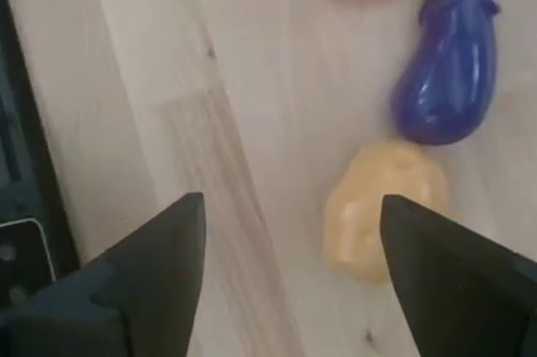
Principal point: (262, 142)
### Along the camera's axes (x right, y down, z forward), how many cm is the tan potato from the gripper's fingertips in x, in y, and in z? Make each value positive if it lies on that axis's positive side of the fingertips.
(3.7, -0.7, 5.7)

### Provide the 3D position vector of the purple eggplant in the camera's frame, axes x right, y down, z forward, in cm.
(6.5, -1.7, 16.0)

